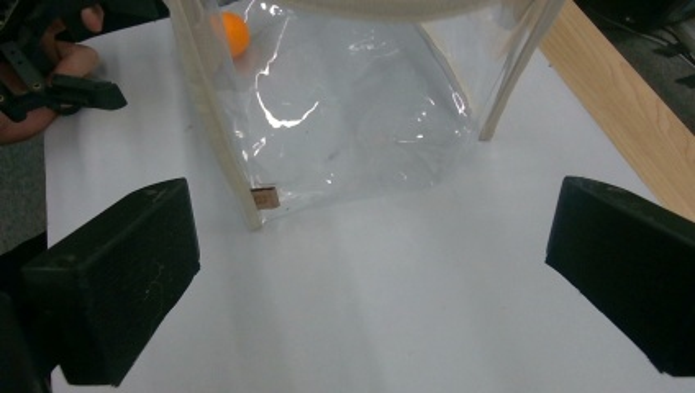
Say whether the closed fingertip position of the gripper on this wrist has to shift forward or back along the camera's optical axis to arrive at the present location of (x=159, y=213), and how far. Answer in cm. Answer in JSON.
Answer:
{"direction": "back", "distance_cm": 4.0}

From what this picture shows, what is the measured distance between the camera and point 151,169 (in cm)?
32.0

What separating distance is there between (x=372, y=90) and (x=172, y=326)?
27.1 cm

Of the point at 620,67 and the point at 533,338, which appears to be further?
the point at 620,67

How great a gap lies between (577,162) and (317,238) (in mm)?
243

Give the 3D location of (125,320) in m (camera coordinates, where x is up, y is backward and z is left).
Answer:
(-0.022, -0.063, 0.039)

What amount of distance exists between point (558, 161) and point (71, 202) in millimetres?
434

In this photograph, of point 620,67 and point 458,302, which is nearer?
point 458,302

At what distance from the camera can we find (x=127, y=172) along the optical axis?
0.319 m

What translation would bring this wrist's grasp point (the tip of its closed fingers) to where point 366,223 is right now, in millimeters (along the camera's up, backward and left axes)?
(-16, -186, -7)

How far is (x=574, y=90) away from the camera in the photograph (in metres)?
0.372

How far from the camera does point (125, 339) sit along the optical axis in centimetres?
6.3

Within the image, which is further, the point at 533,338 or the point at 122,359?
the point at 533,338

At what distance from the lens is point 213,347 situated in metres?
0.261

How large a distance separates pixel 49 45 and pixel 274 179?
0.736 feet

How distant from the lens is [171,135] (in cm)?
33.5

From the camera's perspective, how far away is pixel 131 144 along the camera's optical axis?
0.331 m

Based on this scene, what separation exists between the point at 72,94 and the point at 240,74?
0.155 metres

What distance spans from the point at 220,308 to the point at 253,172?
119 mm

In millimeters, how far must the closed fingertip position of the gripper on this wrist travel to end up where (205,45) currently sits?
117

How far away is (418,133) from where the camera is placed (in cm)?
33.3

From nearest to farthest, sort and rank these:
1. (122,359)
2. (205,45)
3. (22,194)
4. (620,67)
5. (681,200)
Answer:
(122,359) → (205,45) → (681,200) → (620,67) → (22,194)

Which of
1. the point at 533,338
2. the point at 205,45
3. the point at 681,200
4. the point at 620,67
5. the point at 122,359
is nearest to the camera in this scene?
the point at 122,359

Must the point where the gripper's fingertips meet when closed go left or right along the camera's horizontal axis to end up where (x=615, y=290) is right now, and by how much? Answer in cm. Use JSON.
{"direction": "right", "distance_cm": 4.6}

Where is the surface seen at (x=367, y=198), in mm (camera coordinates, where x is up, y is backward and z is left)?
(-2, -307, -18)

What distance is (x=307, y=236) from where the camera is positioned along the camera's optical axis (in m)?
0.294

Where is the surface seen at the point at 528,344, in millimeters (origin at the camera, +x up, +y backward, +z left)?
(-109, -260, -134)
